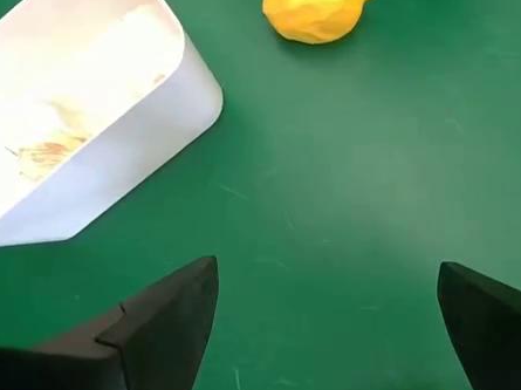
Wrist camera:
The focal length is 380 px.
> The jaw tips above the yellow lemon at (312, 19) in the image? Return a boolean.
False.
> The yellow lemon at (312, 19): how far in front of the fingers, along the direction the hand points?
16.8 centimeters more.
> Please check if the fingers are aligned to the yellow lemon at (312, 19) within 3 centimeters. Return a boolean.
false
